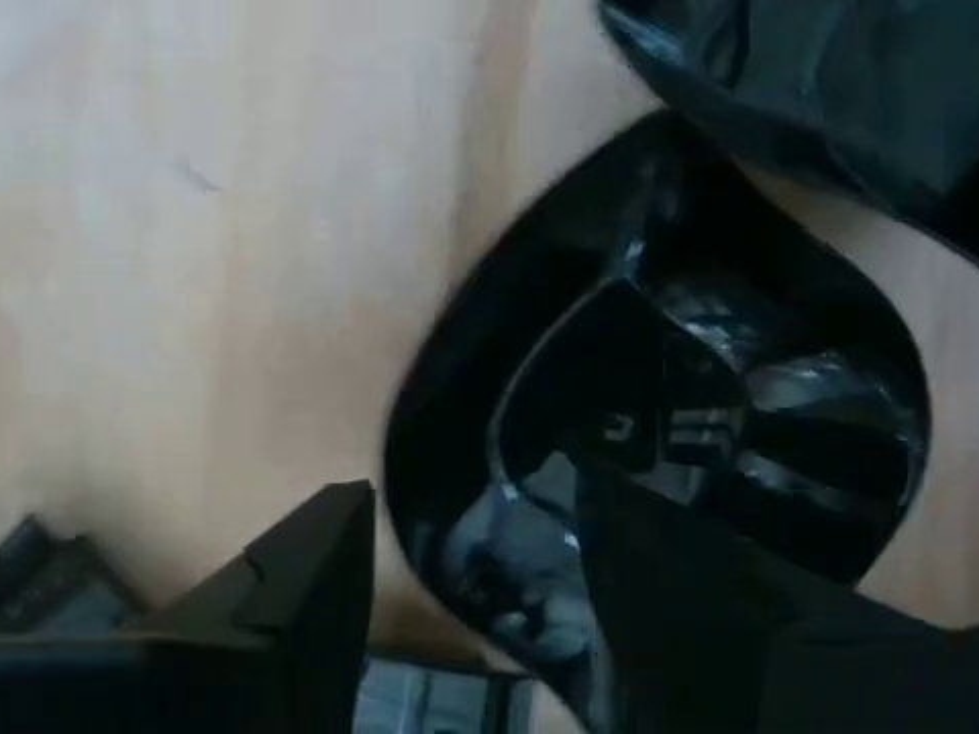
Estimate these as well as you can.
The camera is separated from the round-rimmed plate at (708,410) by 0.125 m.
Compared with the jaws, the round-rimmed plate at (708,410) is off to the right.
